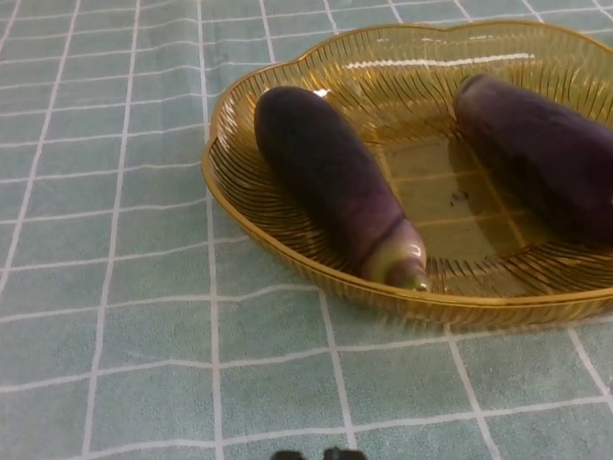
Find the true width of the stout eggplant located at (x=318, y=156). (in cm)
Something like 3.7 centimeters.
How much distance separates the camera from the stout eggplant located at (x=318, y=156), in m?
About 0.353 meters.
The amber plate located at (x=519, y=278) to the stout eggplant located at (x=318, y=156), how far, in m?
Approximately 0.106 meters.
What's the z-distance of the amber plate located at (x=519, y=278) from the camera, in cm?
I'd say 33.5 centimeters.
